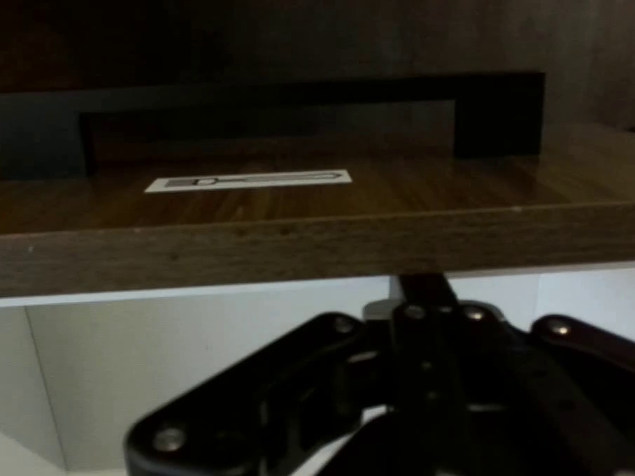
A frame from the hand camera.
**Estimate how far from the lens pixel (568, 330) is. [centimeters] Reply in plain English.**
I'd say 11.9 cm.

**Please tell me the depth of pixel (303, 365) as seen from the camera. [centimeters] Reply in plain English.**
I'd estimate 10.6 cm.

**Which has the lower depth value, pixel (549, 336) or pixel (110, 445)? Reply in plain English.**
Closer: pixel (549, 336)

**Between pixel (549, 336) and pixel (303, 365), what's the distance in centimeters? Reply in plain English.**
About 5.8 cm apart.

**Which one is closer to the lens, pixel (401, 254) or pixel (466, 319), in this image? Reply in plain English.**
Looks like pixel (466, 319).

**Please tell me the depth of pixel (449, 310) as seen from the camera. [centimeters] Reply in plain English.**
About 13.2 cm from the camera.

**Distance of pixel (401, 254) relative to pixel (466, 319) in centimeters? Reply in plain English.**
3.0 cm or so.

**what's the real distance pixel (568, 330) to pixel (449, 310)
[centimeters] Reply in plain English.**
Around 2.8 cm, point to point.

